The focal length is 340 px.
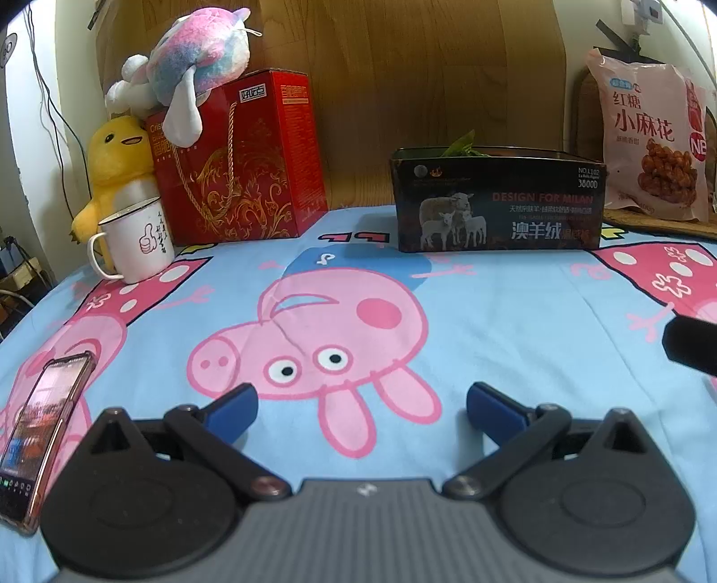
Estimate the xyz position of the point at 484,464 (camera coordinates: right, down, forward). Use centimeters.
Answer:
(2.6, 3.5, 6.5)

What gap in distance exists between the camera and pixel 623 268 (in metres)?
0.227

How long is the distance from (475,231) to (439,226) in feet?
0.105

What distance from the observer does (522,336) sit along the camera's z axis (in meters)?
0.182

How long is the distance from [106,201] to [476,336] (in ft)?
1.529

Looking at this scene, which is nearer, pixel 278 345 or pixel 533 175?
pixel 278 345

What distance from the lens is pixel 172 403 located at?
0.168 m

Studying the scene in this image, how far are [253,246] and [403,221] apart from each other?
0.582 feet

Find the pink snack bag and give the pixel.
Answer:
(651, 135)

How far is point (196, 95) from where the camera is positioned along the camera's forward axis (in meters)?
0.288

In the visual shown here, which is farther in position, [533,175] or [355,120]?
[355,120]

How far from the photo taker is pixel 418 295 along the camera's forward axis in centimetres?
23.1

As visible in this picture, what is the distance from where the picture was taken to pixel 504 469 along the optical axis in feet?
0.204

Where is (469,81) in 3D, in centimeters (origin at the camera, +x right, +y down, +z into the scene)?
(13.5, -29.6, 34.9)

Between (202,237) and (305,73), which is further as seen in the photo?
(202,237)

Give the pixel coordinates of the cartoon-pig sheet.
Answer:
(515,314)

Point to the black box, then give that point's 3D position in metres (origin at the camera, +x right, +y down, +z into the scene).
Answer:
(497,203), at (0.110, -0.088, 0.257)

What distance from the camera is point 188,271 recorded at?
1.076 feet

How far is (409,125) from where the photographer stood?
15.77 inches

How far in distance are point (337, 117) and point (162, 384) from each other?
391mm
